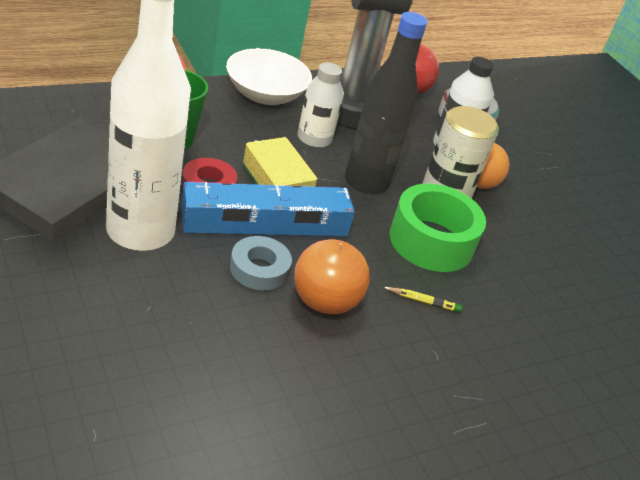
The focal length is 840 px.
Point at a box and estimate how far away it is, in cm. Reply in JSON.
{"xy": [265, 209], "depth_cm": 94.9}
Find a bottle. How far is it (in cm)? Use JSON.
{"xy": [321, 107], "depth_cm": 108.6}
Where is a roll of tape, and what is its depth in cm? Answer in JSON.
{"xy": [443, 213], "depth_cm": 104.2}
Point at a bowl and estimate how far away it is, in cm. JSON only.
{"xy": [268, 75], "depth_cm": 122.3}
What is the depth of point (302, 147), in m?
1.12
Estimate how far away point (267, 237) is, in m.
0.94
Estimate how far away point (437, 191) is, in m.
1.02
